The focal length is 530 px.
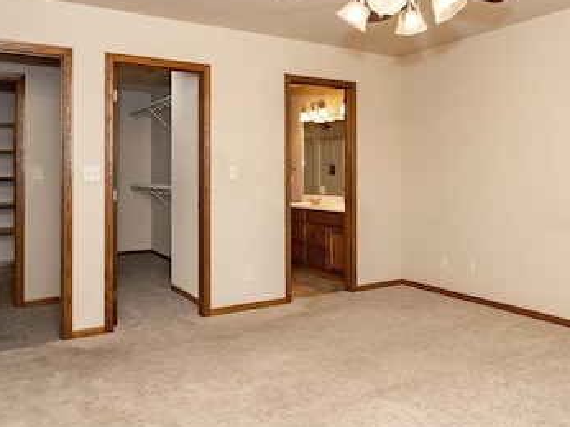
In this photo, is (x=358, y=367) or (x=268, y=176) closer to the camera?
(x=358, y=367)

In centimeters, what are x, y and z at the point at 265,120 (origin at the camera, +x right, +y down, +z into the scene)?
(-17, -85, 475)

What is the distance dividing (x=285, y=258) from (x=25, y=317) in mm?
2231

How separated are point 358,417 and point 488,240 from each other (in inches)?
104

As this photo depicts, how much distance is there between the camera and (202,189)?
4.50m

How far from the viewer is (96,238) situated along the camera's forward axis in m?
4.07

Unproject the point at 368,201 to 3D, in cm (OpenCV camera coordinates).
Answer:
(87, -14, 544)

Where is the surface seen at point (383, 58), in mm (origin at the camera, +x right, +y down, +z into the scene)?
(1045, -1643, 5417)

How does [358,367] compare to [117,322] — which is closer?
[358,367]

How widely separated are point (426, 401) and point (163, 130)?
609 centimetres

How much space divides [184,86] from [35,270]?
2195 mm

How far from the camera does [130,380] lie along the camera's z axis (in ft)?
10.4

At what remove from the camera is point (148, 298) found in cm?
523

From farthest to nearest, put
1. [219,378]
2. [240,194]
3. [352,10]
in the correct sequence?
[240,194]
[219,378]
[352,10]

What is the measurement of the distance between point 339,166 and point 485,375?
12.1ft

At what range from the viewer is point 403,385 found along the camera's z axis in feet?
9.92

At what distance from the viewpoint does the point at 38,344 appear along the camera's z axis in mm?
3884

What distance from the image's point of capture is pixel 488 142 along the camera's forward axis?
464 centimetres

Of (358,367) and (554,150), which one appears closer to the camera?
(358,367)

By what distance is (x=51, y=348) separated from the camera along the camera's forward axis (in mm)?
3770

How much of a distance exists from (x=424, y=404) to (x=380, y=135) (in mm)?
3251

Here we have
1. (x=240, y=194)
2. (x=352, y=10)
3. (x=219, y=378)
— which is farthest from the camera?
(x=240, y=194)

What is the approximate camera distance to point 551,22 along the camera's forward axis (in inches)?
158
